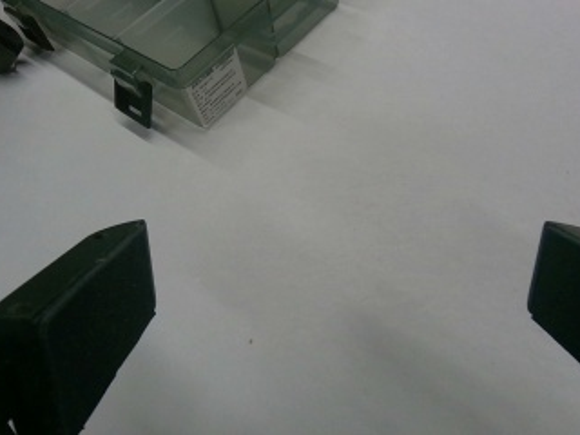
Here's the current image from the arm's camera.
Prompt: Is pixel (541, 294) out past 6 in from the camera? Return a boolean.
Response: false

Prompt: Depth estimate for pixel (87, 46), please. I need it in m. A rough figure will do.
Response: 0.23

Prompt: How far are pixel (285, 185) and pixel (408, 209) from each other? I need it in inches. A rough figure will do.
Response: 2

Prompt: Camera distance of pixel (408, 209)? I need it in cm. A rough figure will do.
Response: 18

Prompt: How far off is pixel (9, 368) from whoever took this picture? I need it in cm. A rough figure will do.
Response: 6

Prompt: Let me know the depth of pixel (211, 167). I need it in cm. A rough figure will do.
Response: 20

